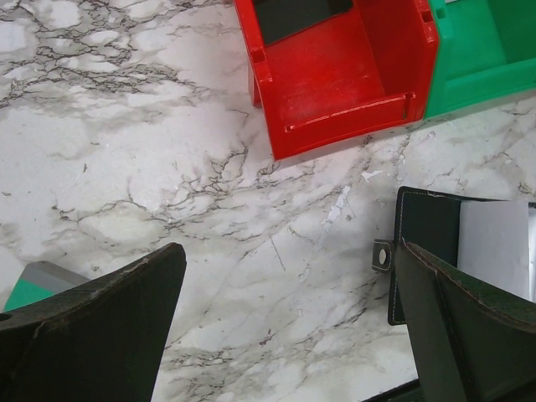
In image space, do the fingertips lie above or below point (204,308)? Above.
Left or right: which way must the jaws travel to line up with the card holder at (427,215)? Right.
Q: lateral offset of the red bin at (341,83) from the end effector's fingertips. Right by 3.5 cm.
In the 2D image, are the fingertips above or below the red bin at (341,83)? Below.
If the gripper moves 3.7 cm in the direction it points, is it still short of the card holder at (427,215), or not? Yep.
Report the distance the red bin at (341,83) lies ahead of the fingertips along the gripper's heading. 18.9 cm.
